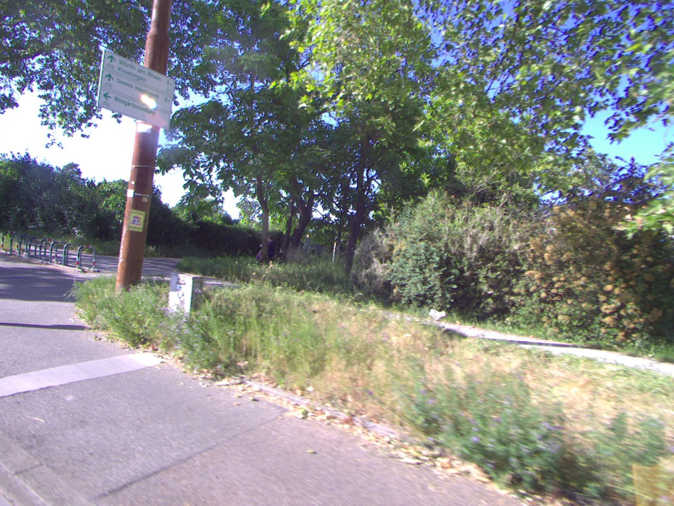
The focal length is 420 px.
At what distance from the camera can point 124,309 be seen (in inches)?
217

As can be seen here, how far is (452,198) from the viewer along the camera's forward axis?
10184 millimetres

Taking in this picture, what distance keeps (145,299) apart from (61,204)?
19.1 metres

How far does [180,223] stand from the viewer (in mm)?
20686

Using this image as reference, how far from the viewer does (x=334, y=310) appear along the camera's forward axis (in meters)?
6.00

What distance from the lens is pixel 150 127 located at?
6292 mm

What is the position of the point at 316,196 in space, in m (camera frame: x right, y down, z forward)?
(-0.92, -2.41, 18.56)

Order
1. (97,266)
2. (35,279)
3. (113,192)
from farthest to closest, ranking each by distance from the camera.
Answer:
(113,192), (97,266), (35,279)

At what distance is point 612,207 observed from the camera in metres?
8.60

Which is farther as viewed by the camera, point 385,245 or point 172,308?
point 385,245

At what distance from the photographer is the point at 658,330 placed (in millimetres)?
7515

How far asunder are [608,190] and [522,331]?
3.30 metres

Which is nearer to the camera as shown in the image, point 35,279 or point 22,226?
point 35,279

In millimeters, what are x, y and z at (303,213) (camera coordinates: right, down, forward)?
(-1447, -1661, 18334)

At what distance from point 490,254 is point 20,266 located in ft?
40.3

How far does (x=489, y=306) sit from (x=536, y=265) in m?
1.42

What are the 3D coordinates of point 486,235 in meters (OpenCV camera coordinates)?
(3.21, -0.35, 8.82)

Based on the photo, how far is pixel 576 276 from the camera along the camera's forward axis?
321 inches

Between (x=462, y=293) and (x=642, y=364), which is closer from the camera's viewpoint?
(x=642, y=364)

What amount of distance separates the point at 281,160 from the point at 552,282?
26.0 feet

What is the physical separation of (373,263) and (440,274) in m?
2.03

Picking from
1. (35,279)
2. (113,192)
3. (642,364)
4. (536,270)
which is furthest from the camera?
(113,192)

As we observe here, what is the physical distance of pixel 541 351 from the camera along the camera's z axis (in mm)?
6309
